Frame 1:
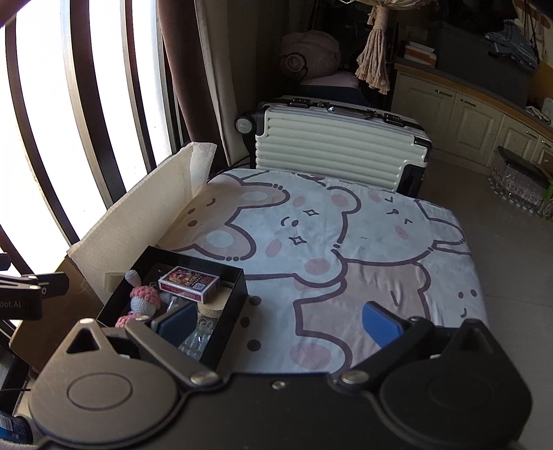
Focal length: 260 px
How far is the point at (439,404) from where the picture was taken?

42 millimeters

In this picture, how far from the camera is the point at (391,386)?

52 millimeters

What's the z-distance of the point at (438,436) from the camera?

33 millimeters

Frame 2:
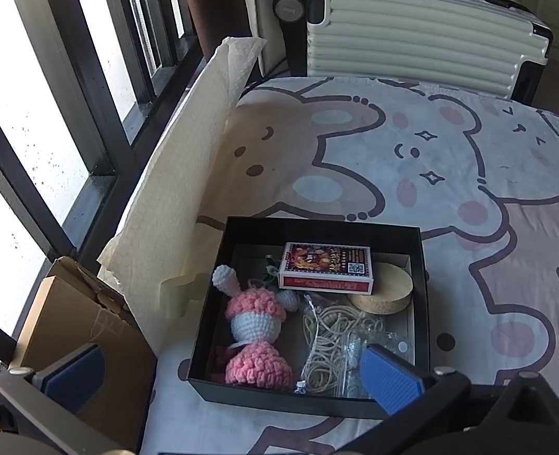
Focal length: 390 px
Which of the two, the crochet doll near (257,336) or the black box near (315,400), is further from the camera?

the crochet doll

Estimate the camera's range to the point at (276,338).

335 millimeters

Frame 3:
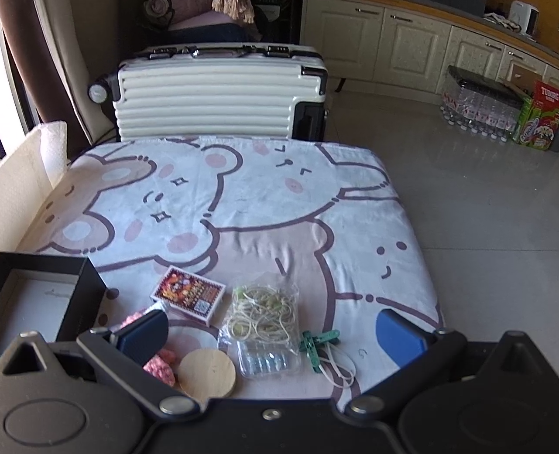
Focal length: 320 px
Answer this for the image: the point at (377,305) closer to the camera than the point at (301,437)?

no

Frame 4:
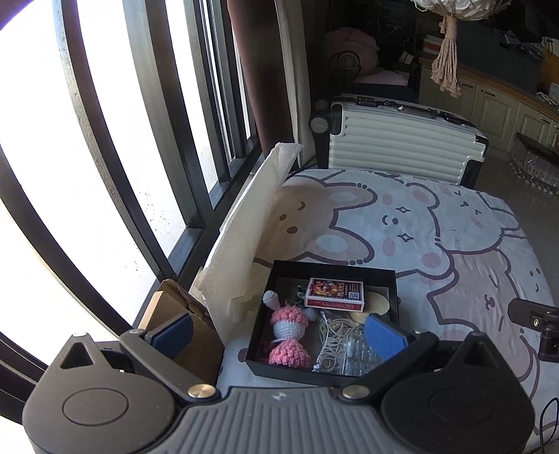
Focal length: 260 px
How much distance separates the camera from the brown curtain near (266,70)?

458 millimeters

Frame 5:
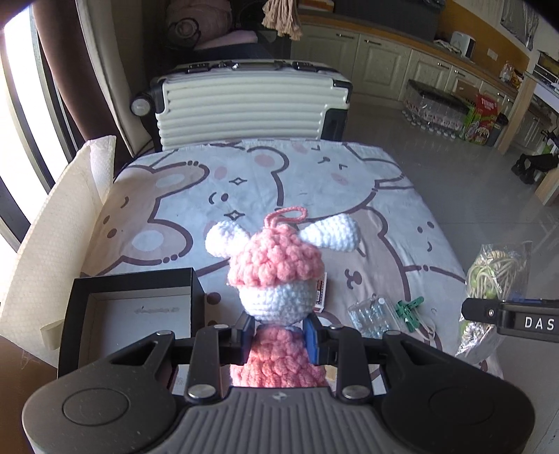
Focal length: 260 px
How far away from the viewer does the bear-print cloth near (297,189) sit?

506 millimeters

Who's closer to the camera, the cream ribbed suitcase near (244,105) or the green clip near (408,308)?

the green clip

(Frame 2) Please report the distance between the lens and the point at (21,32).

294 millimeters

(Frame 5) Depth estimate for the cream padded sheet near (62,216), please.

310 millimeters

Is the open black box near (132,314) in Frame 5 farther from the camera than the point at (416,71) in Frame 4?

no

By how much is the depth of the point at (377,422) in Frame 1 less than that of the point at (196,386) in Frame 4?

20 millimeters

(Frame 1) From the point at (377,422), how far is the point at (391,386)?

12 millimeters

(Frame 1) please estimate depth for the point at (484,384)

44 millimeters

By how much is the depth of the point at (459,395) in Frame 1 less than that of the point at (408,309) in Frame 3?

387 millimeters

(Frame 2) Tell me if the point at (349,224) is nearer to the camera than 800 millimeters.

yes

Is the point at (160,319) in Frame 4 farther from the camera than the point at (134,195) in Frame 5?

no

